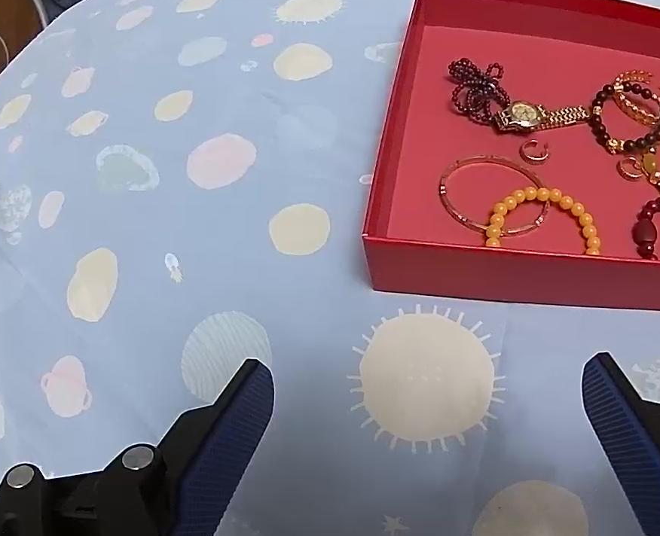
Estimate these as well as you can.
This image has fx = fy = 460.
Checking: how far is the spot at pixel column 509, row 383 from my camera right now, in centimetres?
19.4
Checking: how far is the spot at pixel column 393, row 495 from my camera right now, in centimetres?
17.9
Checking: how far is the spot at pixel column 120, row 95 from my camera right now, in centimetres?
35.2
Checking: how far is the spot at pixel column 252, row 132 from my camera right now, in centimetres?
29.9
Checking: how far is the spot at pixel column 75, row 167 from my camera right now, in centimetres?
31.5
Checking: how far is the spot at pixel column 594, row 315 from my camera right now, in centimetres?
20.1
